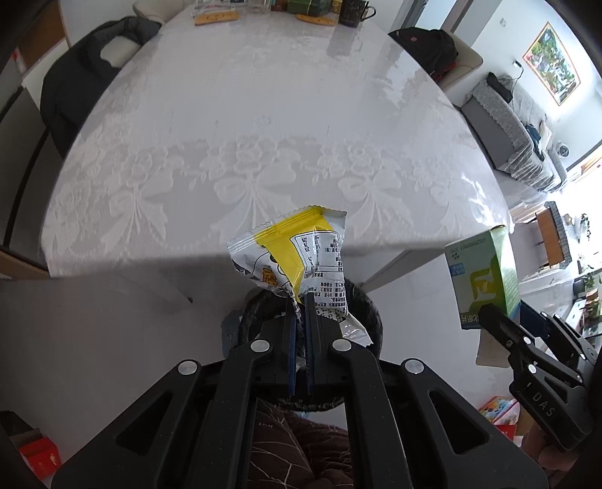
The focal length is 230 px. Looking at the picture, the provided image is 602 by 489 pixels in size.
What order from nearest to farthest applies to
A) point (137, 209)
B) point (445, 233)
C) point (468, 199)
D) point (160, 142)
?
point (137, 209) < point (160, 142) < point (445, 233) < point (468, 199)

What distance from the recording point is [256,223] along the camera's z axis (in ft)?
0.73

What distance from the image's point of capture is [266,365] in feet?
0.23

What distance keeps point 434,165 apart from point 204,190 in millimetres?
326

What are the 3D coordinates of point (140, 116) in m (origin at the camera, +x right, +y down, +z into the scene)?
(-0.237, -0.197, 0.246)

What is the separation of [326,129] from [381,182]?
0.10 metres

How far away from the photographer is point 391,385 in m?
0.06

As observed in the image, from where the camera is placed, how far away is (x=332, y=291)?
0.379ft

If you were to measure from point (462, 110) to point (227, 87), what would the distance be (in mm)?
2765

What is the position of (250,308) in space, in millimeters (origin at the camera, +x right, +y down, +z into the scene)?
(-90, 113, 416)

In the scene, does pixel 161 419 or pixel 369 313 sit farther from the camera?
pixel 369 313

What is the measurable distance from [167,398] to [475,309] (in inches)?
7.70

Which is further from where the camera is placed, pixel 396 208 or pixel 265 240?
pixel 396 208

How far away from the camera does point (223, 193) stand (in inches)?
8.92

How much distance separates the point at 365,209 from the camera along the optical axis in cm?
24.8

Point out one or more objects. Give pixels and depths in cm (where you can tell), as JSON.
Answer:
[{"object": "carton", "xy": [483, 274], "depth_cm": 12.8}, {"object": "grey sofa", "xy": [516, 124]}, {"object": "black trash bin", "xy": [371, 316], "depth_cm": 43.8}]

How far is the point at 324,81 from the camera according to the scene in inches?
12.75

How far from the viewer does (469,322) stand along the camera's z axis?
14.2cm
